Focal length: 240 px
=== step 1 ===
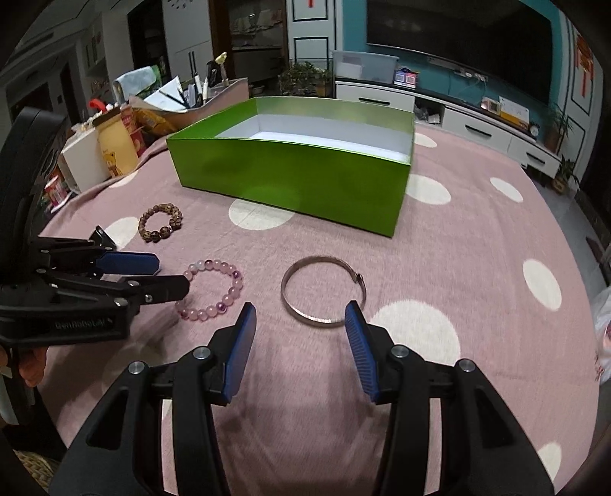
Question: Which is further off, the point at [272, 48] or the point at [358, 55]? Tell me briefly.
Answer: I'd go with the point at [272, 48].

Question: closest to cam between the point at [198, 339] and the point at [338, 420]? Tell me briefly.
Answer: It's the point at [338, 420].

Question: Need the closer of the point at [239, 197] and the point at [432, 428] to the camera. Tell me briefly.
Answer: The point at [432, 428], by the look of it.

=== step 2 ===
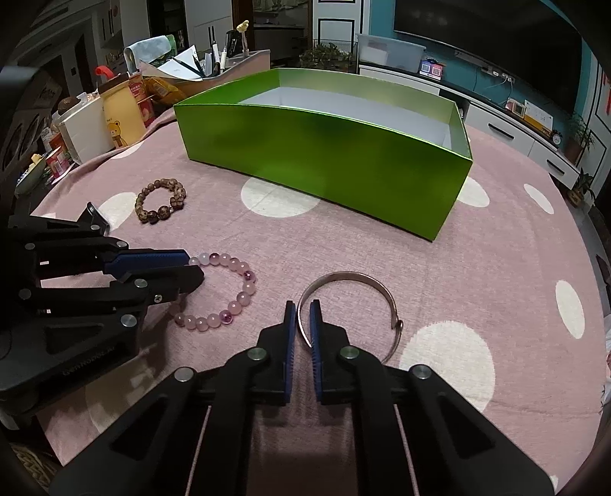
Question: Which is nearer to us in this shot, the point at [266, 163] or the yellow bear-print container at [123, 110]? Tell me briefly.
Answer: Closer: the point at [266, 163]

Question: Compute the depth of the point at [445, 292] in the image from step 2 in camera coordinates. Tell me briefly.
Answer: I'd estimate 135 mm.

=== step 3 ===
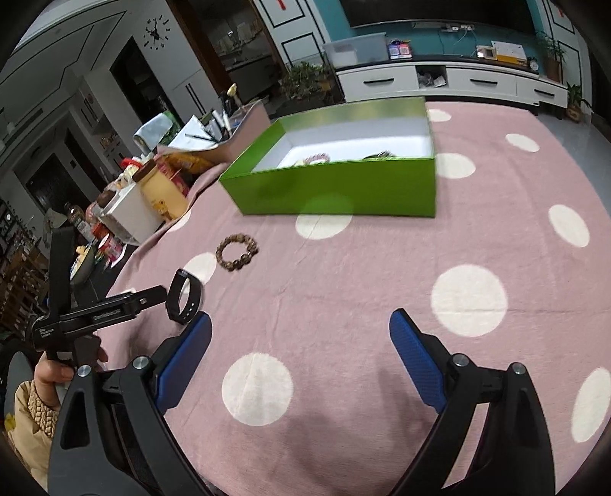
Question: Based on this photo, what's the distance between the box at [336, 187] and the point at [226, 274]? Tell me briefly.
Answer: The distance is about 171 mm.

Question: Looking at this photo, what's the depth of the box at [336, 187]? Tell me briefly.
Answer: I'd say 245 mm.

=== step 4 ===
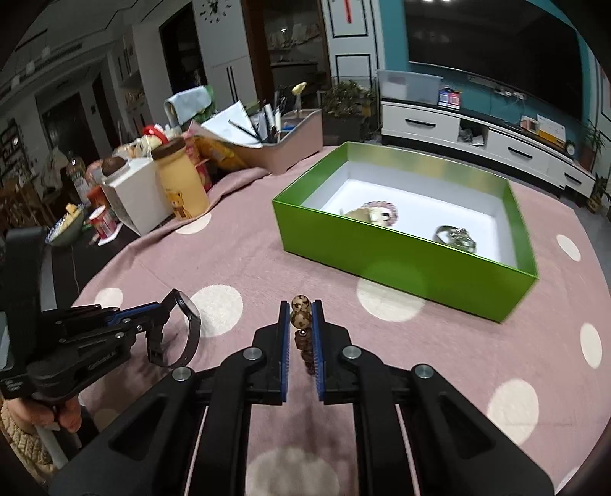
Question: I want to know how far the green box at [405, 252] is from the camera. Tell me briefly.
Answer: Approximately 191 mm.

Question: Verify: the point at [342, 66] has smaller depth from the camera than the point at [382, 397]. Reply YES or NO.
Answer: NO

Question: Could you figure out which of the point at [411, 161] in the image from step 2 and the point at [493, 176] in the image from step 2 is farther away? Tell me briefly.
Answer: It would be the point at [493, 176] in the image from step 2.

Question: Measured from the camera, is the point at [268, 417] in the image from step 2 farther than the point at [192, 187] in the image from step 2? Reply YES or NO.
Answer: NO

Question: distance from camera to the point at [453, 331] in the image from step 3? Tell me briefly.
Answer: Around 149 mm.

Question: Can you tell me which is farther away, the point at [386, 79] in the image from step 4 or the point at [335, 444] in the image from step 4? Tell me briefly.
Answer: I think the point at [386, 79] in the image from step 4.

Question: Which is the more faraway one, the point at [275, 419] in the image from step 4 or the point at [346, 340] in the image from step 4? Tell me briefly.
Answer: Looks like the point at [275, 419] in the image from step 4.

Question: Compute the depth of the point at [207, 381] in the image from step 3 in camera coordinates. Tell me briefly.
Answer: It's about 196 mm away.

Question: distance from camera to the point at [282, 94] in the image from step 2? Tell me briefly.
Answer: Roughly 334 mm from the viewpoint.

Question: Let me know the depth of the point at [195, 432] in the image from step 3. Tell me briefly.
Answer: It's about 159 mm away.

